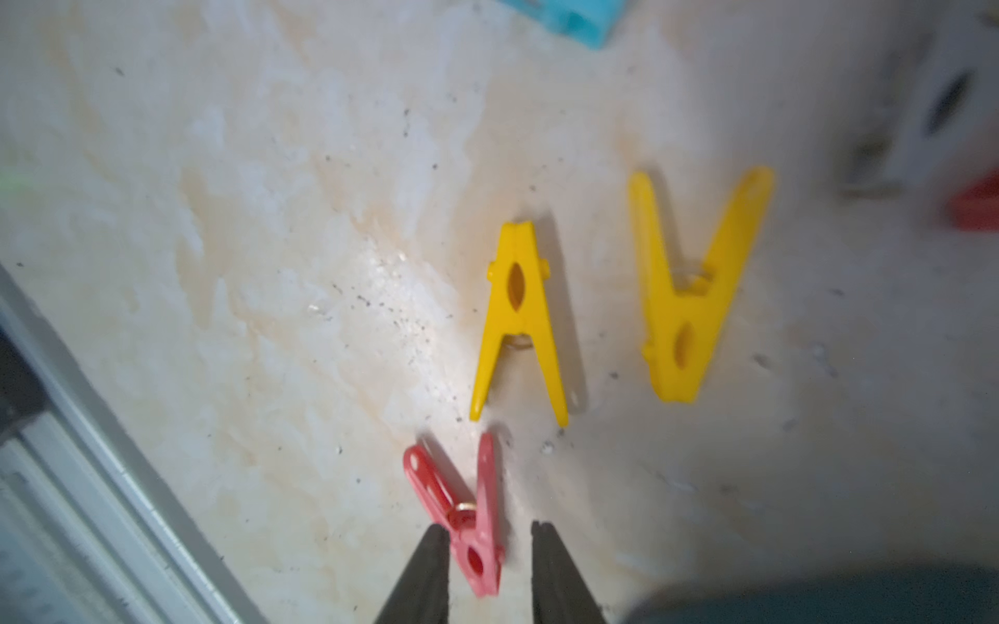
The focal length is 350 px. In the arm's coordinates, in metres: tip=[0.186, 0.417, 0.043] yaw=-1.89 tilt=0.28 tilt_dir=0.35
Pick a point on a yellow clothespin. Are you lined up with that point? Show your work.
Yellow clothespin: at (518, 304)
Spot straight below the gripper: (507, 468)
Gap right in the image ~ 0.003 m
Gap up in the image ~ 0.055 m
Image right, in the arm's axes = (cos(yaw), sin(yaw)) = (cos(-1.89), sin(-1.89)) = (-0.314, -0.949)
Image up, in the arm's axes = (-sin(yaw), cos(yaw)) = (0.949, -0.314)
Move = gap right * image right + gap up * image up = 0.003 * (-0.314, -0.949) + 0.055 * (0.949, -0.314) = (0.051, -0.020) m
Goal = tip + move = (0.186, 0.417) + (0.051, -0.020) = (0.237, 0.397) m
Distance to move = sqrt(0.051**2 + (-0.020)**2) = 0.055 m
Lined up (within 0.02 m)? 0.055 >= 0.02, so no
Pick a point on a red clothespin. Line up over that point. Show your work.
Red clothespin: at (466, 518)
Spot straight below the gripper: (507, 468)
Gap right in the image ~ -0.014 m
Gap up in the image ~ -0.018 m
Image right, in the arm's axes = (cos(yaw), sin(yaw)) = (cos(-1.89), sin(-1.89)) = (-0.314, -0.949)
Image up, in the arm's axes = (-sin(yaw), cos(yaw)) = (0.949, -0.314)
Move = gap right * image right + gap up * image up = -0.014 * (-0.314, -0.949) + (-0.018) * (0.949, -0.314) = (-0.013, 0.019) m
Goal = tip + move = (0.186, 0.417) + (-0.013, 0.019) = (0.173, 0.436) m
Distance to move = sqrt((-0.013)**2 + 0.019**2) = 0.023 m
Lined up before moving (within 0.02 m)? 0.023 >= 0.02, so no
